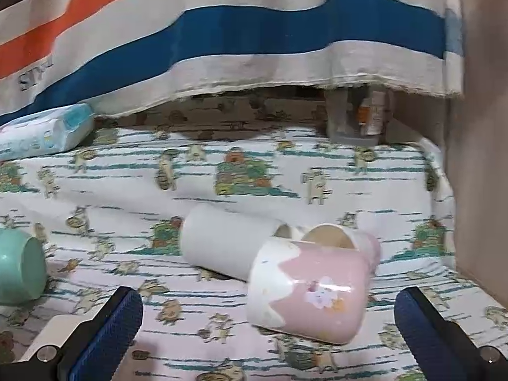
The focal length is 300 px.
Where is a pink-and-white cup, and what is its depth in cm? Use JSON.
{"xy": [306, 290], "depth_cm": 22.0}
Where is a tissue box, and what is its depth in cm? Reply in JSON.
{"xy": [49, 131], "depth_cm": 34.7}
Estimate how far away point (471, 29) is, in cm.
29.6
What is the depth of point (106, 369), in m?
0.074
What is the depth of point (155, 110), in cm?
51.2
